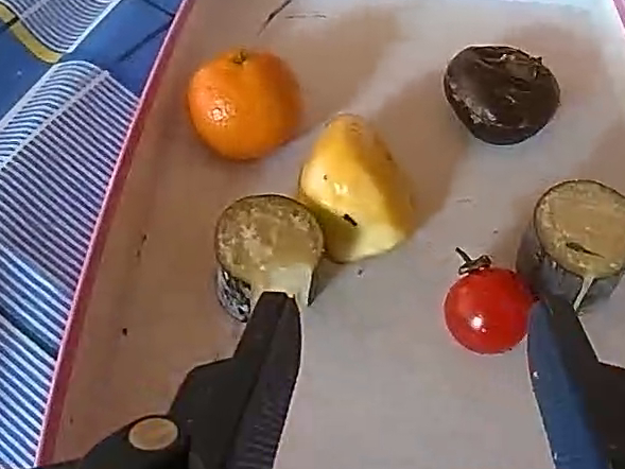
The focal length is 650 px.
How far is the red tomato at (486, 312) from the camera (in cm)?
19.0
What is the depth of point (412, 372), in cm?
18.6
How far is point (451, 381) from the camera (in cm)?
18.5
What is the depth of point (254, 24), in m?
0.286
